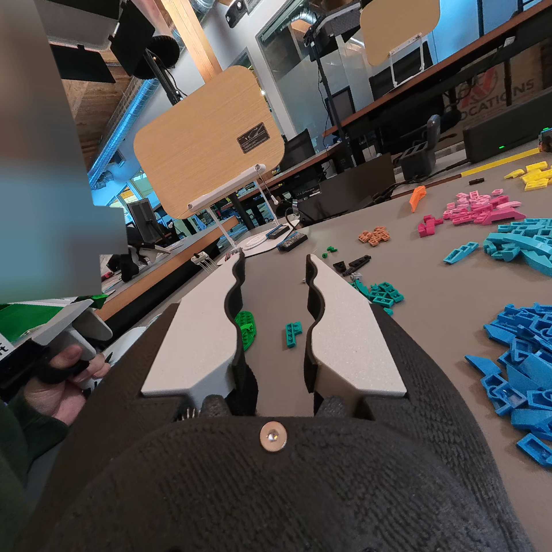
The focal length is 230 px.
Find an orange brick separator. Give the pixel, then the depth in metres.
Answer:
(416, 197), 0.355 metres

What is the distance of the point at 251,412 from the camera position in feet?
0.59

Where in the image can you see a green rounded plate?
[247,328]

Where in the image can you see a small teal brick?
[292, 334]

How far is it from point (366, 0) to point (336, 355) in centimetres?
168.8

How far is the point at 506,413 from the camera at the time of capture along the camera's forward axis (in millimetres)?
112

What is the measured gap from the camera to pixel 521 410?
10.7 centimetres

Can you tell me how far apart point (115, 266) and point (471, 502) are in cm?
112.7

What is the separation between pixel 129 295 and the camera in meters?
0.55

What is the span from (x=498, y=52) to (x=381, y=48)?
19.80 inches

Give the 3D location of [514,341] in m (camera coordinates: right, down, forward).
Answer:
(0.133, 0.037, 0.129)

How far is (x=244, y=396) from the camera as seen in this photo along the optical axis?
0.19 meters

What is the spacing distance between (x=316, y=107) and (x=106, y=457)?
4.25 m

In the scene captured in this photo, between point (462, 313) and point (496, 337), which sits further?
point (462, 313)

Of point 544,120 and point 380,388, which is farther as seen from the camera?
point 544,120

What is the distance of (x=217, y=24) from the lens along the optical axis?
10.617 feet

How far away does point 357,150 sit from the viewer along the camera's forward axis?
5.779 feet

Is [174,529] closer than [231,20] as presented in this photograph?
Yes

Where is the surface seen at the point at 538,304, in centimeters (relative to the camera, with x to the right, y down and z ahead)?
(16.1, 1.8, 14.2)

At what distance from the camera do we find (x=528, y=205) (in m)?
0.23

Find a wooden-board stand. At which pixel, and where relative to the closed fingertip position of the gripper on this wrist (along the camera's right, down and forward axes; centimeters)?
(209,140), offset (-15.8, -30.7, 39.5)
